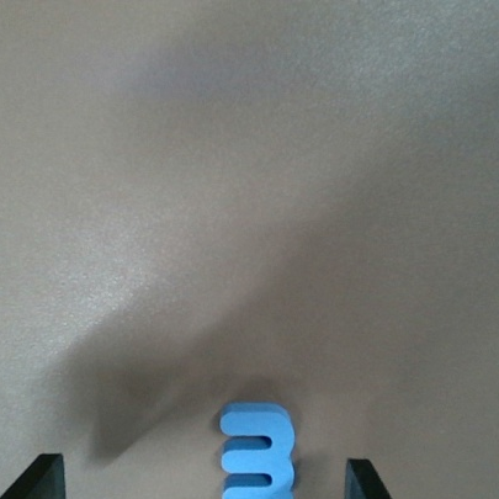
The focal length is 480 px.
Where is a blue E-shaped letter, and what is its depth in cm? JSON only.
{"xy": [258, 452], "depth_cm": 15.8}
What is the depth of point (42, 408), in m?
0.163
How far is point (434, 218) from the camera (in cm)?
15.0
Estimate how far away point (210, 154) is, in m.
0.147
